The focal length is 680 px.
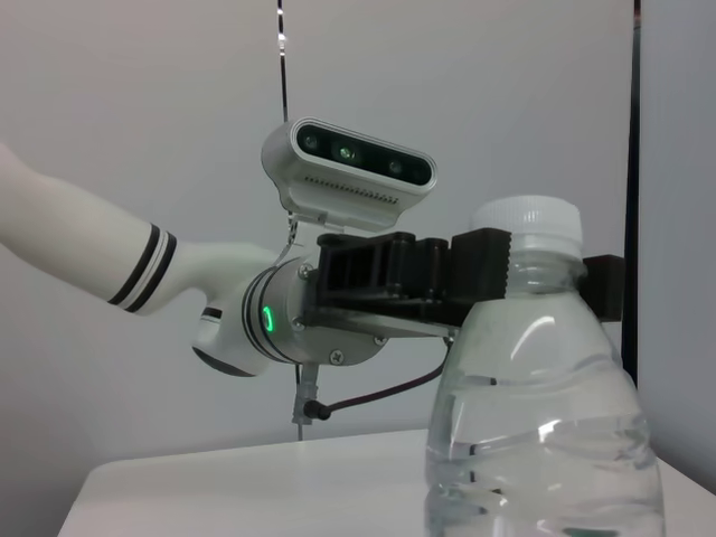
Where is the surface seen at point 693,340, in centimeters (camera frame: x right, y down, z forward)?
(33.9, 7.3, 70.9)

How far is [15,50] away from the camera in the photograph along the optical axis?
66.9 centimetres

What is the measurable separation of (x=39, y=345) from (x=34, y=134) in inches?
8.35

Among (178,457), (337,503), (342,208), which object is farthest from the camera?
(178,457)

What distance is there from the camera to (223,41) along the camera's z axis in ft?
2.328

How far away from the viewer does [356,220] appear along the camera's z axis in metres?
0.320

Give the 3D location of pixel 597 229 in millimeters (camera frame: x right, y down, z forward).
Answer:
(279, -49, 819)

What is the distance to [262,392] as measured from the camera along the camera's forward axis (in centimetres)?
76.3

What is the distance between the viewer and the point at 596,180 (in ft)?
2.658

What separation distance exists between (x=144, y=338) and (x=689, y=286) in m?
0.574

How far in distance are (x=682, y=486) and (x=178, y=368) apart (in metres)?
0.521

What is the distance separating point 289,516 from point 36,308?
0.333 meters

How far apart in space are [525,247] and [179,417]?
26.32 inches

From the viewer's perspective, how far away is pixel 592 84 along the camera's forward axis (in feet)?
2.607

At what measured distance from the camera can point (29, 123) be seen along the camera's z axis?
2.228ft

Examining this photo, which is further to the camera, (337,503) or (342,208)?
(337,503)

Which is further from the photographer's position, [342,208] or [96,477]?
[96,477]

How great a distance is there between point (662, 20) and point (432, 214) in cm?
32.2

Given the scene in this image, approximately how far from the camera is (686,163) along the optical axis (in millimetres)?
710

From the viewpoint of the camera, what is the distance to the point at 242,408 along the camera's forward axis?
2.496 ft

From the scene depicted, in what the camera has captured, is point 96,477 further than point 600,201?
No

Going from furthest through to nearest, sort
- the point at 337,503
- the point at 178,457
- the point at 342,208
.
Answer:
the point at 178,457, the point at 337,503, the point at 342,208

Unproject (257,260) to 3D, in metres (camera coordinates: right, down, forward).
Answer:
(-0.063, -0.006, 0.396)
